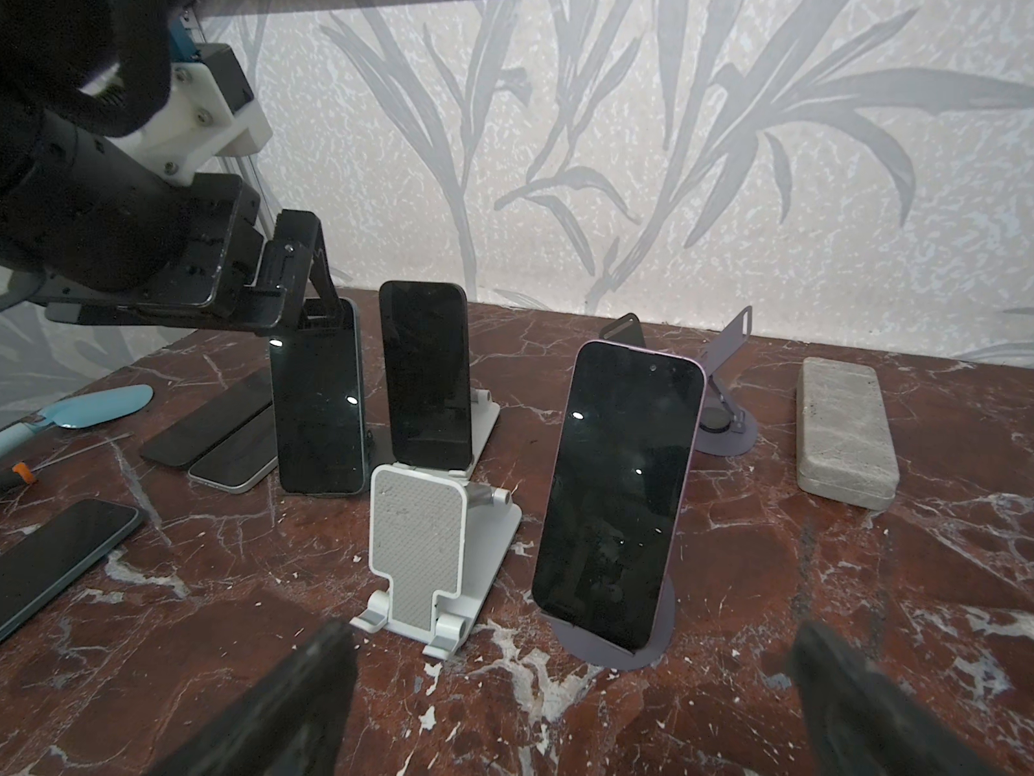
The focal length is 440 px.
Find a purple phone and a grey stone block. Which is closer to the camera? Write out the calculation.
Purple phone: at (618, 496), depth ≈ 23.0 cm
Grey stone block: at (843, 430), depth ≈ 36.9 cm
Comparison: 23.0 < 36.9
Closer: purple phone
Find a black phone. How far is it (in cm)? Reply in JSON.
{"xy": [425, 375], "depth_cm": 35.6}
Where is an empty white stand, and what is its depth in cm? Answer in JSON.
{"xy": [419, 550], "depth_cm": 26.0}
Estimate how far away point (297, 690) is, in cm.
7.6
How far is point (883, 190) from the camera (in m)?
0.488
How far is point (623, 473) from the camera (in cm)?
22.9
